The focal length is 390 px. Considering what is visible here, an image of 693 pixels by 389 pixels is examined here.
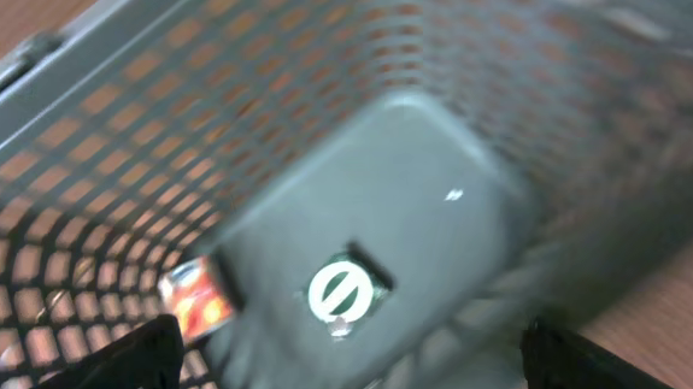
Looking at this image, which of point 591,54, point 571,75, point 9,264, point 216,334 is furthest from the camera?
point 216,334

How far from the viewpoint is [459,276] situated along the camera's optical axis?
36.9 centimetres

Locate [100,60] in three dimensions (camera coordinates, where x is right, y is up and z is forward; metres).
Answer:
(-0.156, 0.085, 0.248)

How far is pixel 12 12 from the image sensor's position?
2.207 ft

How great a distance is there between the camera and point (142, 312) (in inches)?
14.52

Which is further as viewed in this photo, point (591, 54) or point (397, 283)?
point (397, 283)

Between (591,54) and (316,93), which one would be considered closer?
(591,54)

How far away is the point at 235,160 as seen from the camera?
0.382m

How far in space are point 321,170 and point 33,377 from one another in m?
0.295

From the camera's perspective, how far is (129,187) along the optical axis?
0.330 m

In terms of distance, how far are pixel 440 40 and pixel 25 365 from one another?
1.270 ft

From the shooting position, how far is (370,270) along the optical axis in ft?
1.284

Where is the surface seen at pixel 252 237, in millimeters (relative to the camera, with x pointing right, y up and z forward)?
(-104, -48, 433)

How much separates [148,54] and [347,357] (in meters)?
0.301

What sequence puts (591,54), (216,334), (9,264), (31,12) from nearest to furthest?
(591,54) < (9,264) < (216,334) < (31,12)

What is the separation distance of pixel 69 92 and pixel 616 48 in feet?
1.069

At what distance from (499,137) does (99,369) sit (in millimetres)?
360

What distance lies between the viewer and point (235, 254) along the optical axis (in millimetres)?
431

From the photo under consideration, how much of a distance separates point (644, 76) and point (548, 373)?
0.193 meters

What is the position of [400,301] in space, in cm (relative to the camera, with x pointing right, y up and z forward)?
(5.2, -10.3, 37.4)

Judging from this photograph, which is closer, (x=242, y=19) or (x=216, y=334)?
(x=242, y=19)

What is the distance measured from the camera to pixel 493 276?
1.172 ft

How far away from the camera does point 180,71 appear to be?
0.283m
